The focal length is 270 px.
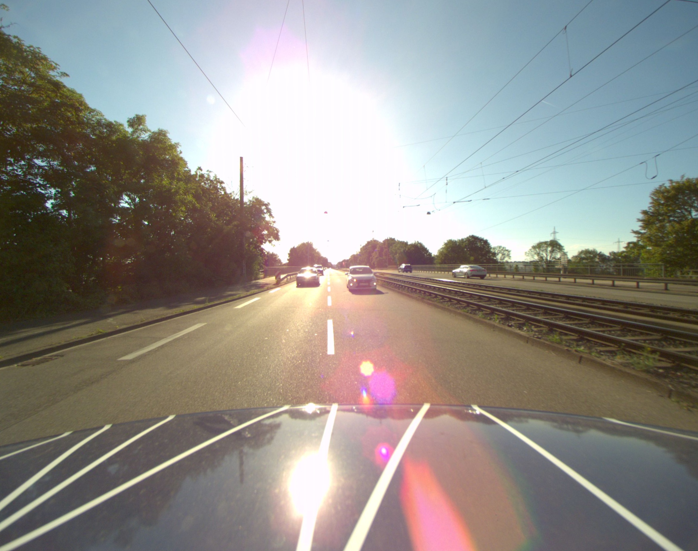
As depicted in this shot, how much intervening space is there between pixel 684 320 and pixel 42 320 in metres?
18.0

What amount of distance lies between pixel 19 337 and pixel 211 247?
12868 millimetres

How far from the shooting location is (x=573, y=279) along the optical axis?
20924 mm

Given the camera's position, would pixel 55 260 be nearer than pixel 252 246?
Yes

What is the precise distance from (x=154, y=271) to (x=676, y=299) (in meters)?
26.3

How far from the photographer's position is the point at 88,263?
14461 millimetres

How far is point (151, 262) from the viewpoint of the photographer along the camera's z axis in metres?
14.3

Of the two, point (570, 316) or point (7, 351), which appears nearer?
point (7, 351)

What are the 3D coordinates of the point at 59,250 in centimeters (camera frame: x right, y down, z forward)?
(-968, -83, 852)

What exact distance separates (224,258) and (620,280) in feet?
86.9

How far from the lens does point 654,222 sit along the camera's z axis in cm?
2151

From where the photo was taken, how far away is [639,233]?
76.6ft

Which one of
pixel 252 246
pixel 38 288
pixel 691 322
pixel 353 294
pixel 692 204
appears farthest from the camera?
pixel 252 246

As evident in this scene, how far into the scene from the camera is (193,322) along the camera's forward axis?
8.32 metres

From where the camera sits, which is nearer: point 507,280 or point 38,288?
point 38,288

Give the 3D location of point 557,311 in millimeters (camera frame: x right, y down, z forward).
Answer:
(6068, 1053, 8322)

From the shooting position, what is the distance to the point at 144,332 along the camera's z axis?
23.6 feet

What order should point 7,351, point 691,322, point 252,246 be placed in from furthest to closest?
point 252,246 → point 691,322 → point 7,351

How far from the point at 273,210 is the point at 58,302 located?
23459 mm

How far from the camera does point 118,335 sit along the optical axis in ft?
21.5

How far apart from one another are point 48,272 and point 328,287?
14.5m

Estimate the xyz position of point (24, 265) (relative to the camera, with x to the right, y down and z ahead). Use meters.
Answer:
(-9.55, -0.30, 7.48)

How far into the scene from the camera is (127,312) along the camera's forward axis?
9528 millimetres
